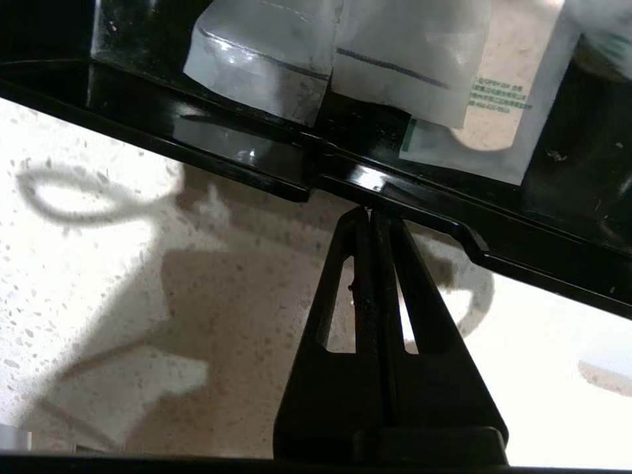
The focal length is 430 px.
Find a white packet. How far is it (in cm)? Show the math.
Location: (399, 58)
Opposite edges: (336, 31), (477, 65)
Span in the image = sqrt((477 - 336)**2 + (65 - 31)**2) = 145 px
True span ~ 4.5 cm
Distance from the camera = focal length * true span / span in the image = 430 * 4.5 / 145 = 13.3 cm
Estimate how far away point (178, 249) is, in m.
0.173
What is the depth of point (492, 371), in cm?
20.3
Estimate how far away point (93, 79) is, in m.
0.134
